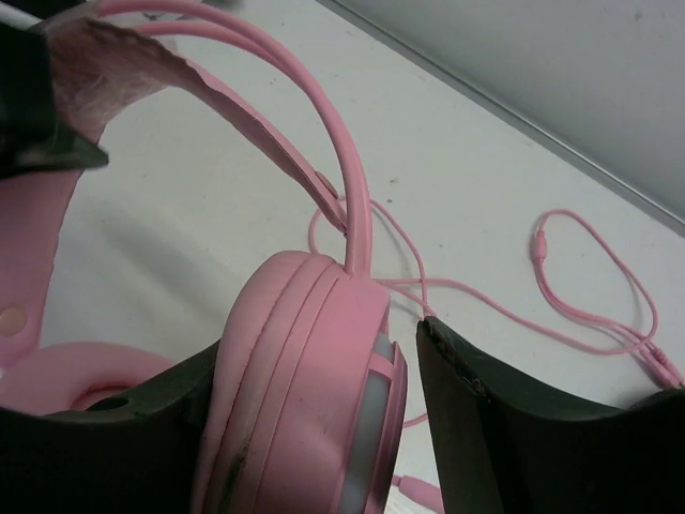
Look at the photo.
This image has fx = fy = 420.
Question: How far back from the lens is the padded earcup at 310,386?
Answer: 9.0cm

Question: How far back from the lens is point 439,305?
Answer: 39.6cm

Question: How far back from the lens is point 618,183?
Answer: 53.0cm

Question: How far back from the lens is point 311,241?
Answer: 40.0cm

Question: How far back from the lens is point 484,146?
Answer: 50.2cm

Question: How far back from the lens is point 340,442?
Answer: 8.7cm

